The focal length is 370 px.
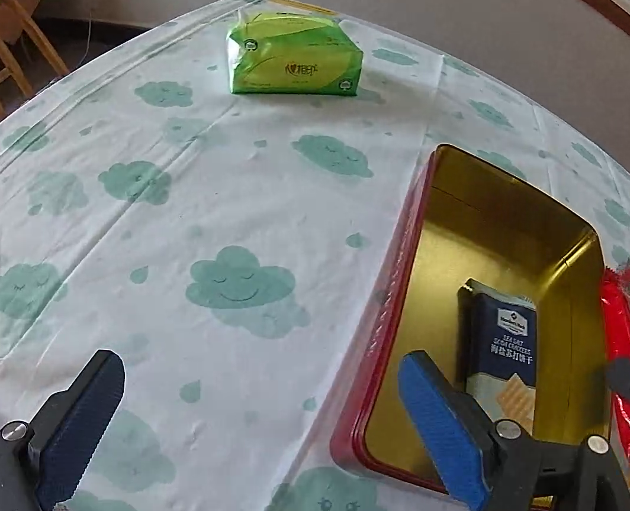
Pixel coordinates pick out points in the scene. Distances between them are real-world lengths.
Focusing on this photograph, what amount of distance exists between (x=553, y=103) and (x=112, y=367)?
1362 millimetres

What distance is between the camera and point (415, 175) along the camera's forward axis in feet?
1.031

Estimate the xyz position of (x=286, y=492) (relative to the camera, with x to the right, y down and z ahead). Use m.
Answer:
(-0.010, 0.124, 0.163)

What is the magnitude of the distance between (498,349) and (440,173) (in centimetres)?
14.9

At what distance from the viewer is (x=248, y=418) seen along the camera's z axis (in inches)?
7.16

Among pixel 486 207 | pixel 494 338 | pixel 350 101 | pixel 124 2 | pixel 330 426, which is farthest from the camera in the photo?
pixel 124 2

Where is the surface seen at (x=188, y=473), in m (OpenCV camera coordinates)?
(-0.062, 0.115, 0.158)

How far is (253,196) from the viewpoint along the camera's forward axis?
267 millimetres

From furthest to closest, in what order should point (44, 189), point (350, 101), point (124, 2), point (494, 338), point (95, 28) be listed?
point (95, 28), point (124, 2), point (350, 101), point (44, 189), point (494, 338)

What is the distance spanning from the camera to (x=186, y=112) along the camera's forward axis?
31.3 cm

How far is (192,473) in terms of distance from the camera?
158 millimetres

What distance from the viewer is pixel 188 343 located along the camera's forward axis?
198 millimetres

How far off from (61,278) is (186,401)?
12.1cm

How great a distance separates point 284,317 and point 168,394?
0.083 metres

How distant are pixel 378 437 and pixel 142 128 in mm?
312

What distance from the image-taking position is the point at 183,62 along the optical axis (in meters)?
0.367

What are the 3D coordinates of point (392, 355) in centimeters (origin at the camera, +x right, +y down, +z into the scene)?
(5.0, 6.2, 21.9)

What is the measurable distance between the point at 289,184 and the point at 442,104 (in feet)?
0.827

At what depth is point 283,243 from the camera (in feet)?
0.817

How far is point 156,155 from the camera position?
0.904ft

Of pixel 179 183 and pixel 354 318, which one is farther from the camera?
pixel 179 183

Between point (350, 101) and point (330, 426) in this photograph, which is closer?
point (330, 426)
